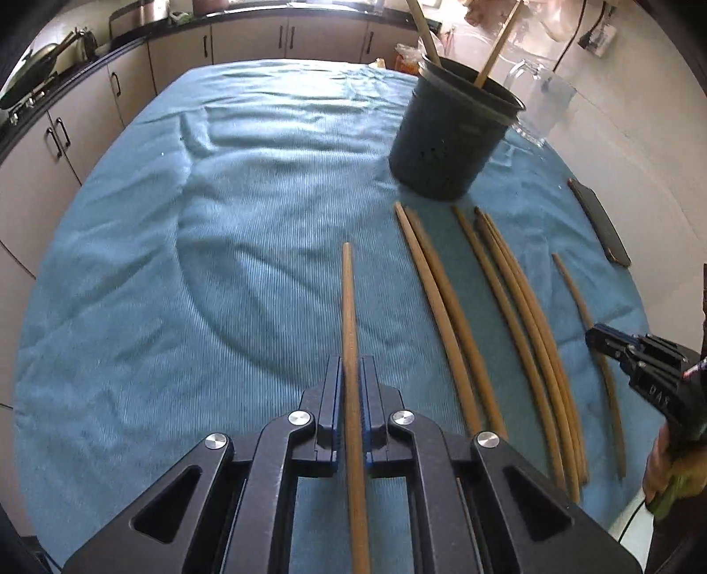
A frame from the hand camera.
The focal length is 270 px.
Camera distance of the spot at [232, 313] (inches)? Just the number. 5.2
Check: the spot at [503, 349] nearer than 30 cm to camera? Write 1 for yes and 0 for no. 1
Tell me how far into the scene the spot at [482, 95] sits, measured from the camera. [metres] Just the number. 0.116
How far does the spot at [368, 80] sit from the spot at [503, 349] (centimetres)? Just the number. 40.7
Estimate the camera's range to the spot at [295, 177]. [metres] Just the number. 0.185
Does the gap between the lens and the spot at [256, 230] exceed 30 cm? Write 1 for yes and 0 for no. 0
